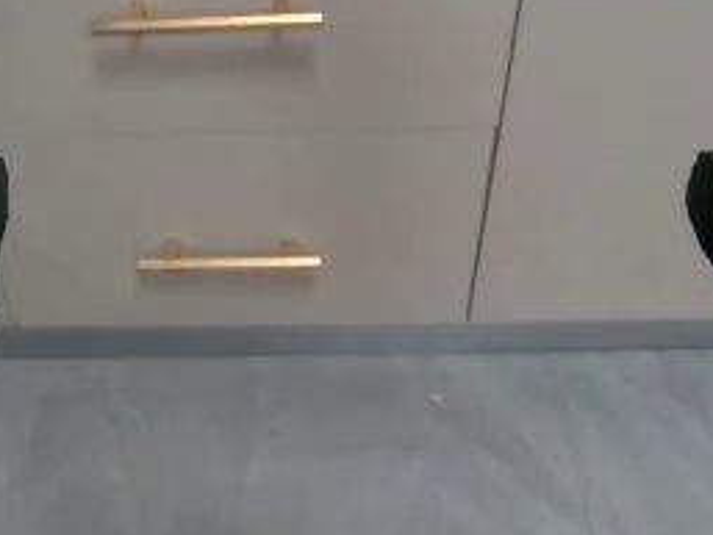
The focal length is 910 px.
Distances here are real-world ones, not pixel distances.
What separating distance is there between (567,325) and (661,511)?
188 millimetres

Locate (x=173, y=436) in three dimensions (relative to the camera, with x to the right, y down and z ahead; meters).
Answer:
(-0.174, 0.160, 0.873)

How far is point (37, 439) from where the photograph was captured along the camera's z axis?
2.845 ft

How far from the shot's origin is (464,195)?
2.479 feet

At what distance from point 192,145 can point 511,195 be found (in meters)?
0.264

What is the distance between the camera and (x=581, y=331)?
93.2cm

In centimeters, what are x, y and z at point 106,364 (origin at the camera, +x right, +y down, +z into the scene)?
(-25.4, 9.8, 92.3)

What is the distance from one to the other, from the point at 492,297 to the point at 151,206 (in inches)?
12.88

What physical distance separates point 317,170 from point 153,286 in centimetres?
20.8

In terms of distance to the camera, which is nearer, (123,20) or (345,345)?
(123,20)

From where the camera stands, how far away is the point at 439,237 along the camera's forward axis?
79.2 centimetres

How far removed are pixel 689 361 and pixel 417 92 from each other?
450mm

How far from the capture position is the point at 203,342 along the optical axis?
912mm

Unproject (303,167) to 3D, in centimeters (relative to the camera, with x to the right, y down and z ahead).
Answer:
(-4.2, -8.0, 72.3)

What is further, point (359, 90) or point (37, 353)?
point (37, 353)

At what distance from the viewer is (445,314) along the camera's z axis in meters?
0.873

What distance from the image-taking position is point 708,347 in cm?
95.1

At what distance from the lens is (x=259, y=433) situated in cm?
87.8

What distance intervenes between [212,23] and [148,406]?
436mm

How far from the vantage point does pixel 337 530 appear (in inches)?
32.31
